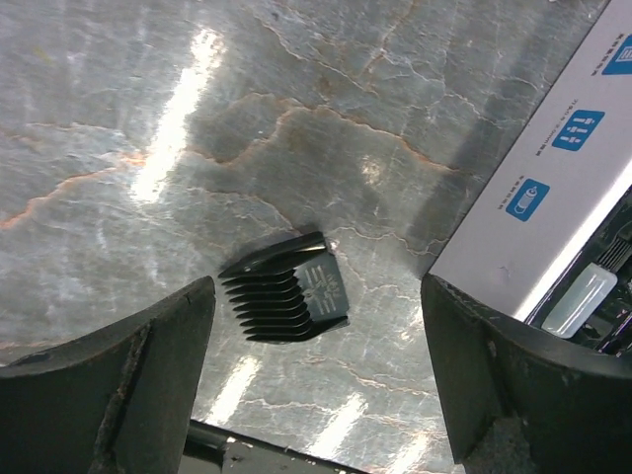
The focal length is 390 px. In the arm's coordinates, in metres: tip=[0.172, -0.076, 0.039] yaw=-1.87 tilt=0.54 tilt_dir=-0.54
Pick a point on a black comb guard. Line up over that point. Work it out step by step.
Black comb guard: at (286, 288)
Going straight down, the gripper lands at: (309, 259)
Error right in the image ≈ -0.011 m
Error up in the image ≈ -0.013 m
Image right, in the arm's axes = (cos(yaw), sin(yaw)) = (cos(-1.87), sin(-1.87)) = (-0.295, -0.956)
Image up, in the arm's axes = (-sin(yaw), cos(yaw)) = (0.956, -0.295)
Move = error right · image right + error up · image up = -0.011 · (-0.295, -0.956) + (-0.013) · (0.956, -0.295) = (-0.009, 0.014) m
New position = tip + move = (0.172, -0.076) + (-0.009, 0.014) = (0.163, -0.062) m
Distance to move = √((-0.009)² + 0.014²) = 0.017 m
Lined up to begin with (within 0.02 m)? 0.017 < 0.02, so yes
